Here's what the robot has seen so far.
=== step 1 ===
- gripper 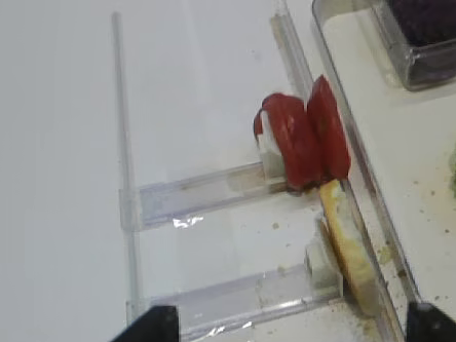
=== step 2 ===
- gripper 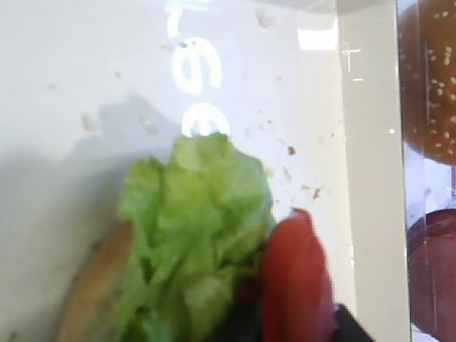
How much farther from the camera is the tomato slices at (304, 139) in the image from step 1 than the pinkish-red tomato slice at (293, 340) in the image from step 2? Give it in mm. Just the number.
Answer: 273
